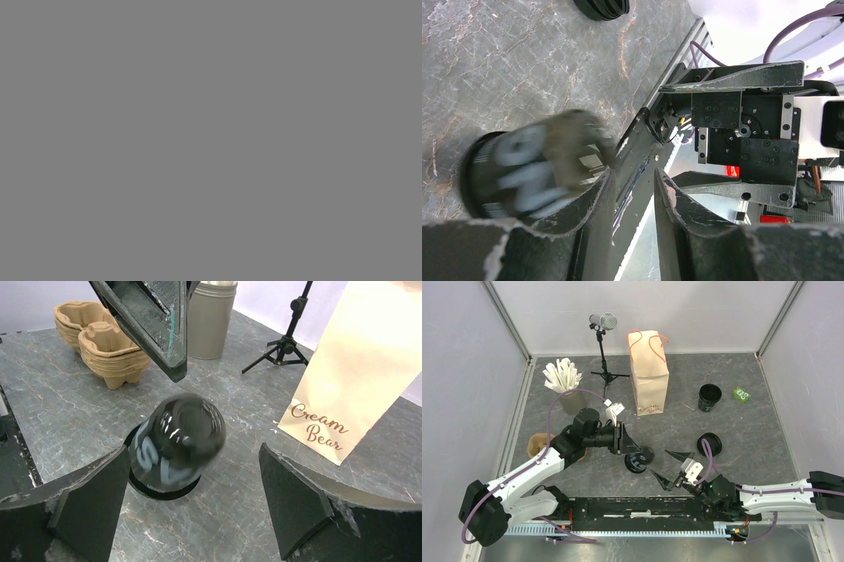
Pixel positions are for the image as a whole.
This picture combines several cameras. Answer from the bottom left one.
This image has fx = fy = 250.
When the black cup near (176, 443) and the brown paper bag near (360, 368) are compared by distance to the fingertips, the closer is the black cup.
